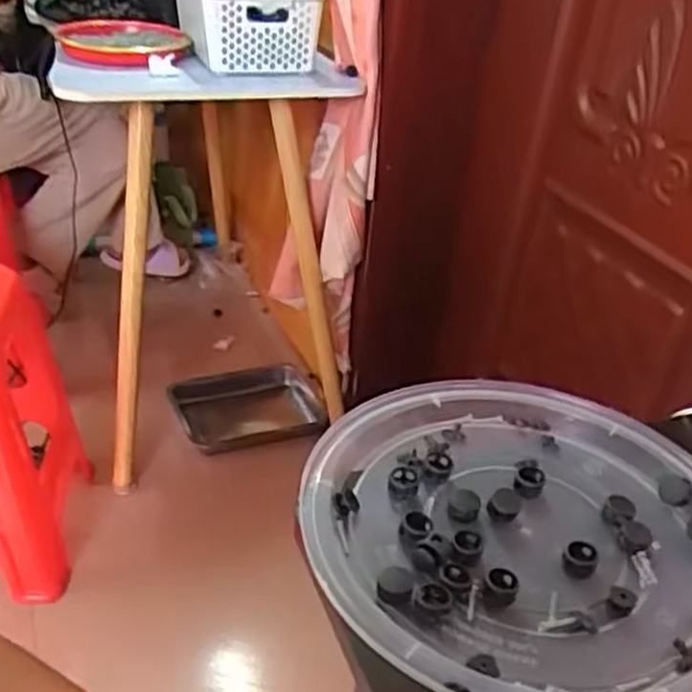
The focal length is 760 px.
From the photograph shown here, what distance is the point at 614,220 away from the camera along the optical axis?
1.13m

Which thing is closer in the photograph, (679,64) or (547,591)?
(547,591)

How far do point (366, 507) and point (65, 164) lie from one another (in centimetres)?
131.2

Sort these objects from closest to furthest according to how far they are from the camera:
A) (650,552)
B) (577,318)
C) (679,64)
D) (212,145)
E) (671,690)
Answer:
(671,690)
(650,552)
(679,64)
(577,318)
(212,145)

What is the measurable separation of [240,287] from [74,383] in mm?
534

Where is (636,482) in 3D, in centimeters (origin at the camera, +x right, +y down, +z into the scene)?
(17.0, 8.1, 44.1)

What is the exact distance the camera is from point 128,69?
1.24 metres

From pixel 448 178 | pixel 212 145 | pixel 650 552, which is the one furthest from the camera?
pixel 212 145

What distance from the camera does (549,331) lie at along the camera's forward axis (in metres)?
1.38

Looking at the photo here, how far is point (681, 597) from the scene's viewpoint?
371 mm

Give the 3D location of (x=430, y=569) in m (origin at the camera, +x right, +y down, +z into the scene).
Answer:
(0.041, 0.110, 0.360)

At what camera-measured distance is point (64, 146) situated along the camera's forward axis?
150.1 centimetres

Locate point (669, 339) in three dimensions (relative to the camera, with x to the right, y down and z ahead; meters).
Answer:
(0.434, -0.004, 1.041)

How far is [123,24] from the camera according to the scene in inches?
53.15

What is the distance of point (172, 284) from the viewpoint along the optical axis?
6.903 ft

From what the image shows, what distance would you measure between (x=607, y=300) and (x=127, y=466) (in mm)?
889

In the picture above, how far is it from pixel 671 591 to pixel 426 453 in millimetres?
149

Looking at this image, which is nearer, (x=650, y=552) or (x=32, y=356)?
(x=650, y=552)

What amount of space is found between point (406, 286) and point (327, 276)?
0.23 meters

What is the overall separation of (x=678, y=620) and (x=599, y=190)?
885 mm

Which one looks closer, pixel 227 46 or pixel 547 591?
pixel 547 591

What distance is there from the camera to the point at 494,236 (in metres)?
1.53

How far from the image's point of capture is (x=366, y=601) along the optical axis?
0.34m
